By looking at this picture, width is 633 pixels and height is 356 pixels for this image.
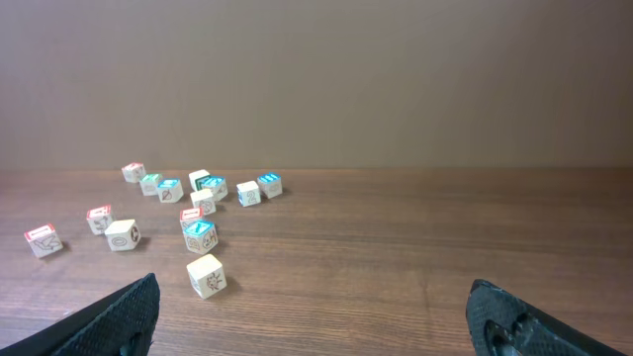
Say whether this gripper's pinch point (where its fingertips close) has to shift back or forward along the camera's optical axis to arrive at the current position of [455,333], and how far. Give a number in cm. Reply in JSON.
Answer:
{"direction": "forward", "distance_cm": 19.3}

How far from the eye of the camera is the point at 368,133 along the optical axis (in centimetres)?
61.1

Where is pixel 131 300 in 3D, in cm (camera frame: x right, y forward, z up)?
(-4.6, 8.0, -3.1)

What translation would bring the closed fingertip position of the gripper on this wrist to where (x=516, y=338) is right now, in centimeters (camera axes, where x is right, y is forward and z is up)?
(4.7, -2.2, -0.2)

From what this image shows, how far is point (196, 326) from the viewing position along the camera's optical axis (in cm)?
31.1

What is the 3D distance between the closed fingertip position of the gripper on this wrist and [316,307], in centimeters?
25.1

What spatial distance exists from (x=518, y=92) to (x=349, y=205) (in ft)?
1.162

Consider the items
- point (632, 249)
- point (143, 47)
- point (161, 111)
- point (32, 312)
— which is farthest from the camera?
point (161, 111)

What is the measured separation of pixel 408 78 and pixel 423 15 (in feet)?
0.329

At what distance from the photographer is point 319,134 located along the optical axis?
2.044 ft

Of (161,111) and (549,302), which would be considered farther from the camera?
(161,111)

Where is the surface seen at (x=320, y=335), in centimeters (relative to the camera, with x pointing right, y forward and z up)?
(0.7, 29.5, -14.7)

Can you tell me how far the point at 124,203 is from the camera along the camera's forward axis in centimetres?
55.7

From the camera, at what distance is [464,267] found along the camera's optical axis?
0.365 m

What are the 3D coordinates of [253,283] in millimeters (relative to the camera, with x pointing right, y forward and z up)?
(-68, 362, -120)

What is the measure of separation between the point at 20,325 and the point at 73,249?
12.9 cm

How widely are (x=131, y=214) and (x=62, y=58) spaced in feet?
1.161

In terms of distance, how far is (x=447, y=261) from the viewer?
1.229ft

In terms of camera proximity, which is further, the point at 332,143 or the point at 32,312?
the point at 332,143

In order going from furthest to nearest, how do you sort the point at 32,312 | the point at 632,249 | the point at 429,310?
the point at 632,249
the point at 32,312
the point at 429,310

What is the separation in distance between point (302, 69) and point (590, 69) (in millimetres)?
477

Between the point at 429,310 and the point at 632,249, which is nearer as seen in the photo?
the point at 429,310

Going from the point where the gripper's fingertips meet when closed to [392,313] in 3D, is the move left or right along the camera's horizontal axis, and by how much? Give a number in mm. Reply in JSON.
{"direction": "right", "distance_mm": 77}

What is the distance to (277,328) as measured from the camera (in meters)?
0.305

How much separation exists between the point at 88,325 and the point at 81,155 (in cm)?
80.1

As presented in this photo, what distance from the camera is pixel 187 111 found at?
632 millimetres

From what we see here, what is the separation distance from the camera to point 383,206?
499 millimetres
